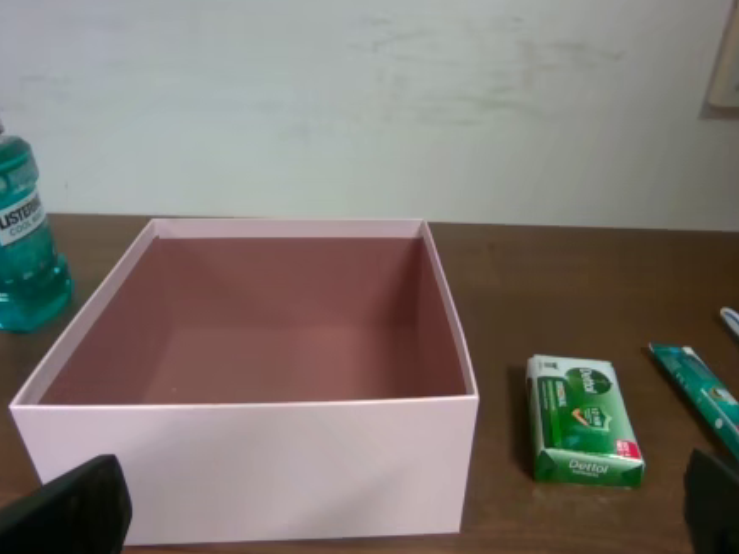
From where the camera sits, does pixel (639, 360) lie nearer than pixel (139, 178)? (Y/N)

Y

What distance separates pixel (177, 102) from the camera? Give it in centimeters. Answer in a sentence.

It's 57.5cm away.

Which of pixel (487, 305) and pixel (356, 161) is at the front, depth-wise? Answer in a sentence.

It's pixel (487, 305).

